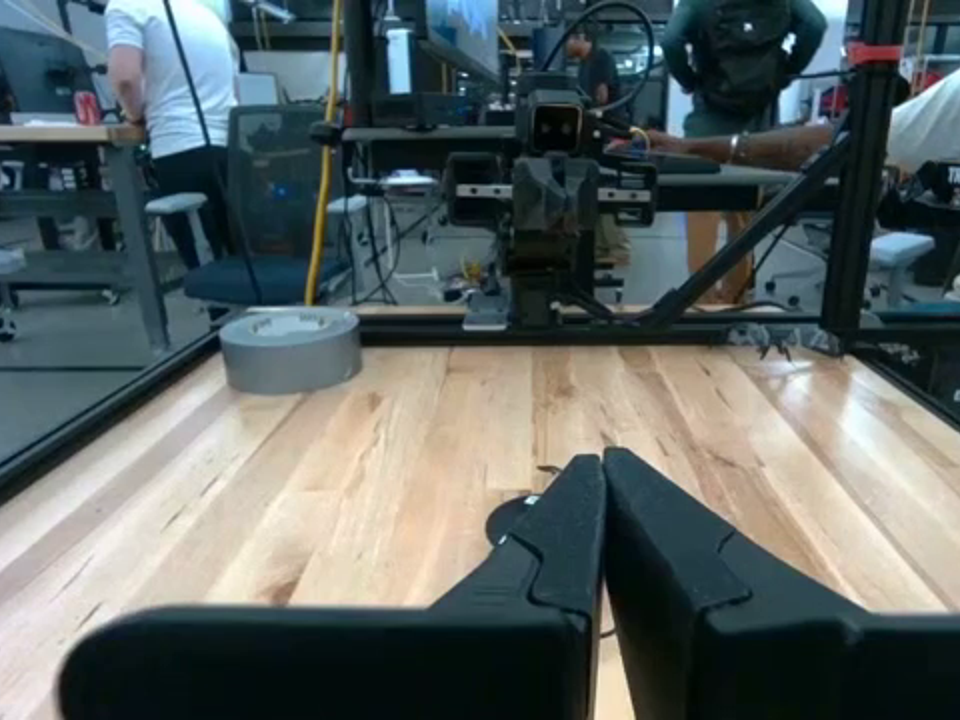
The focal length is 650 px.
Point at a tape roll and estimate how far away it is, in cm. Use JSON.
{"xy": [293, 347], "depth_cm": 64.6}
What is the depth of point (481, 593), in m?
0.060
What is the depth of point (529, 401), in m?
0.636
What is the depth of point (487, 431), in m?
0.576
